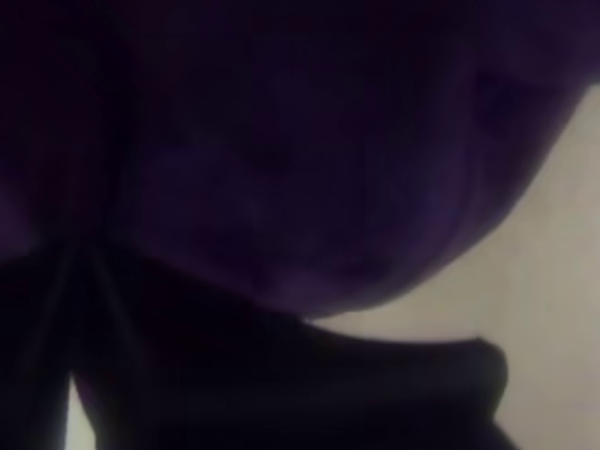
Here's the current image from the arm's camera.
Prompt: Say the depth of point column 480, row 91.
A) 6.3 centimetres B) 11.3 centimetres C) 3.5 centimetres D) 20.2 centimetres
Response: B

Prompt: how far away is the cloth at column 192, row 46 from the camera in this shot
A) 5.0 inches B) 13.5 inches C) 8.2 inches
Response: A

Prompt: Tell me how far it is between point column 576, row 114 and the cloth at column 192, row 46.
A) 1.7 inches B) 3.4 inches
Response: B

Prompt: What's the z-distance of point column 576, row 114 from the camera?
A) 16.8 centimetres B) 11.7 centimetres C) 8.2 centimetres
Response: B

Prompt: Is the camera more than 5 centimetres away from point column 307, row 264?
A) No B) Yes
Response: B

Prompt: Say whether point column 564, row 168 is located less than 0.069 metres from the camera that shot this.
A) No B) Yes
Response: A

